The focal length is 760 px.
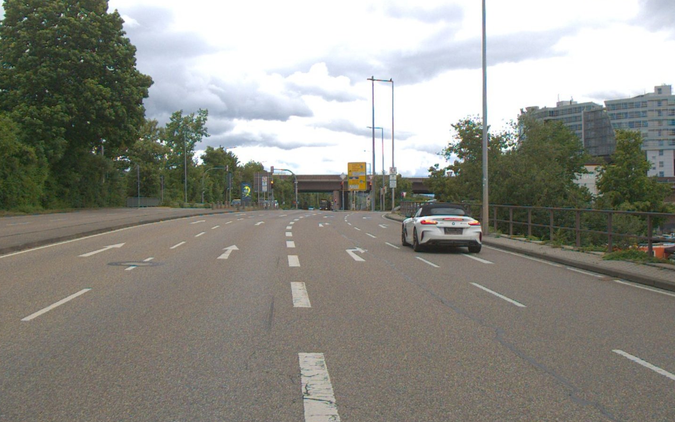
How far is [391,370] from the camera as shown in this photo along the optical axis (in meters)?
6.79

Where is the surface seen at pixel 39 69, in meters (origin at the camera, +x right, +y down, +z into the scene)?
(-20.23, -9.17, 51.75)

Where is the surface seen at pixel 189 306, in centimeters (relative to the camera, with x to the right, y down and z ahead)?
(-199, 122, 1034)

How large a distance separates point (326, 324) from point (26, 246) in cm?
1295

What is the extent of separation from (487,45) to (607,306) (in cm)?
1785

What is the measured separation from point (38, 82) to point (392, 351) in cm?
4942

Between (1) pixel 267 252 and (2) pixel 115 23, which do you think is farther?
(2) pixel 115 23

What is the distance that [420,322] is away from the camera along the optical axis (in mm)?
9419

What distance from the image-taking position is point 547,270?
16.7 metres

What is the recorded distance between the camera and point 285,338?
323 inches

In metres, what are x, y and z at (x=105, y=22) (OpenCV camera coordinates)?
(-16.91, -13.01, 55.22)

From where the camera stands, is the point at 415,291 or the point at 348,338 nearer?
the point at 348,338

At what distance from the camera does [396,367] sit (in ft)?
22.6

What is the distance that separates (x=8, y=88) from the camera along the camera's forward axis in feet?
181

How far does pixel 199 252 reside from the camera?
1966 cm

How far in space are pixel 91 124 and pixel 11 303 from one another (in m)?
55.5

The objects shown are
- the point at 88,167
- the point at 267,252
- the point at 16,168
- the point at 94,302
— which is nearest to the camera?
the point at 94,302

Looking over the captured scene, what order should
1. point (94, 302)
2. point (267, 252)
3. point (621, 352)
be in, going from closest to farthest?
point (621, 352), point (94, 302), point (267, 252)

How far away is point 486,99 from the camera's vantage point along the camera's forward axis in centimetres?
2745

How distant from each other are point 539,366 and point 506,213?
77.1 feet

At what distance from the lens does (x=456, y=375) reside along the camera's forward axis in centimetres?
662

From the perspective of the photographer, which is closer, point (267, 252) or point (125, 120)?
point (267, 252)

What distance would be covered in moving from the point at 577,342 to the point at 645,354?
29.5 inches
